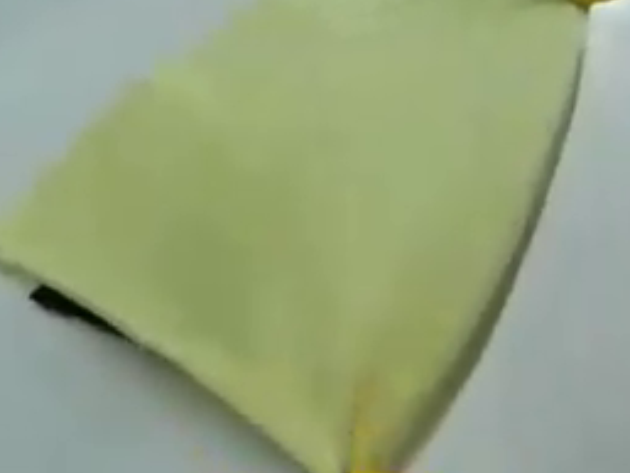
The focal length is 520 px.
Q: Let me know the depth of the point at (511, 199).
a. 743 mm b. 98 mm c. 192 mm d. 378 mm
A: c. 192 mm
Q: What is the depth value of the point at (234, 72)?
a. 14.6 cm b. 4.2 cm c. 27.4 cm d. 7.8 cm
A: c. 27.4 cm
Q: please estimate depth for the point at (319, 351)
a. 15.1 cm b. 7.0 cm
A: a. 15.1 cm
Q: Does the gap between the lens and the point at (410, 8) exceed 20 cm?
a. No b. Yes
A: b. Yes
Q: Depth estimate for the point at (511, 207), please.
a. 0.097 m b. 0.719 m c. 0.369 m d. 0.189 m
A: d. 0.189 m
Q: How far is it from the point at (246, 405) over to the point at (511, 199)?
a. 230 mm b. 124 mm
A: b. 124 mm
